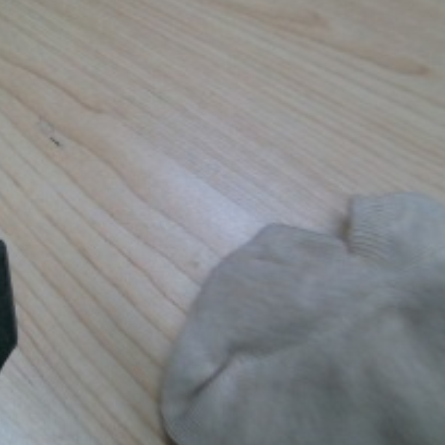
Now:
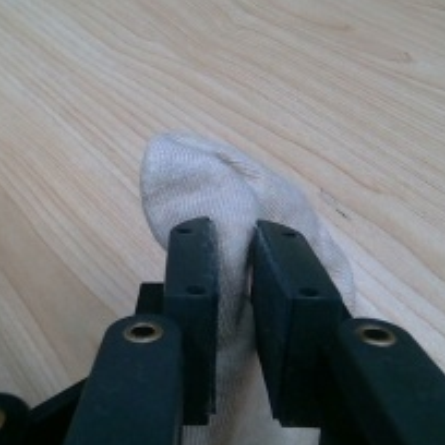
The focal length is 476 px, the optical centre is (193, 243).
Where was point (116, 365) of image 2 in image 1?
on the gripper
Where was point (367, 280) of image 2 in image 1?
[64, 210]
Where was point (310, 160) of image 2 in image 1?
[37, 85]
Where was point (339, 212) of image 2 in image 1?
[52, 140]
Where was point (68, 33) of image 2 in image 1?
out of view
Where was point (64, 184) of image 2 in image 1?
out of view
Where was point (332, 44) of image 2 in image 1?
out of view
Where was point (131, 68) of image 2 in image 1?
out of view
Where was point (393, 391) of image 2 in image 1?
on the gripper
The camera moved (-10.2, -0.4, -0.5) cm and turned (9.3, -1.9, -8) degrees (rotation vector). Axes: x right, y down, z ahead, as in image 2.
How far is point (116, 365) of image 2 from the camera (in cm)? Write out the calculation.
In image 1: it moves with the camera, so can't triangulate
Depth ≈ 6.2 cm
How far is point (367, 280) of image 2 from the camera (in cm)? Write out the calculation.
In image 1: (64, 210)
Lens distortion: small
With the camera's turn undone = (64, 210) rotated by (-9.3, 1.9, 8) degrees = (81, 271)
Disparity in x = 81 - 367 = -286 px
Pixels from centre = 81 - 193 = -112 px
Depth = (focal length × move right - pixels from centre × move ahead) / disparity = (476 × (-10.2) - (-112) × (-0.5)) / (-286) = (-4855.2 - 56) / (-286) = -4911.2 / (-286) = 17.2 cm
